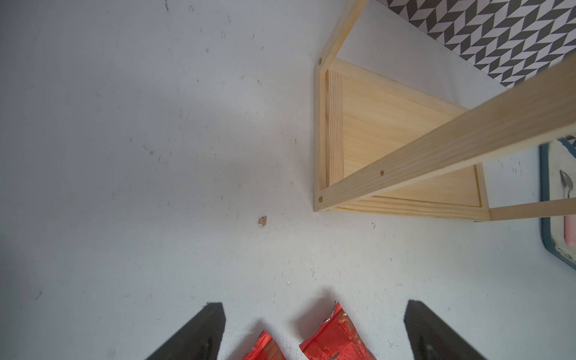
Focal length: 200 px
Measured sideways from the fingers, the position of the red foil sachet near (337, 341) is 3.1 centimeters right.
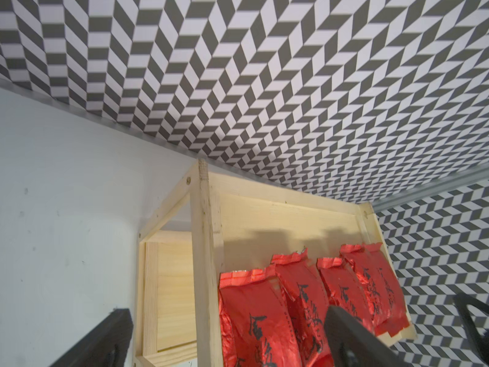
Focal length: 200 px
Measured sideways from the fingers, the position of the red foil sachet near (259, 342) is 2.7 centimeters right.
